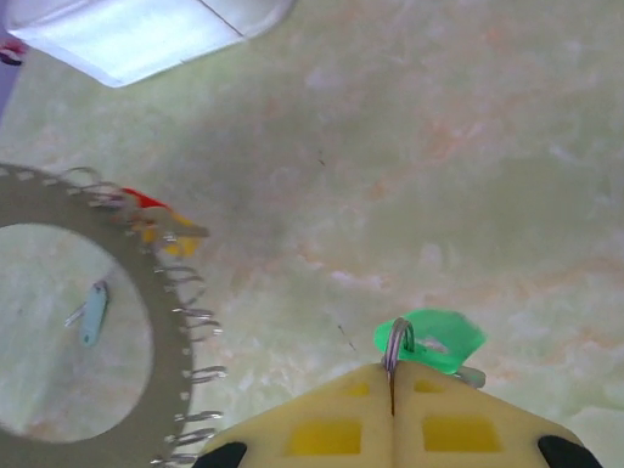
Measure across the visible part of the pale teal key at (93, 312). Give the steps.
Actual size ≈ 5.3 cm
Opposite edges: (86, 346), (101, 281)
Size in pixels = √((101 - 86)² + (346 - 281)²) = 67 px
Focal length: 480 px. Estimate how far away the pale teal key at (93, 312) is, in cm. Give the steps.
Distance from the camera = focal length · actual size / size in pixels = 480 · 5.3 / 67 = 38.0 cm
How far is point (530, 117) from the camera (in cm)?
26.4
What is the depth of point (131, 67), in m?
0.43
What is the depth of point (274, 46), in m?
0.38
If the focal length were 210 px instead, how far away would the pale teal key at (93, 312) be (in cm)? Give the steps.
Distance from the camera = focal length · actual size / size in pixels = 210 · 5.3 / 67 = 16.6 cm
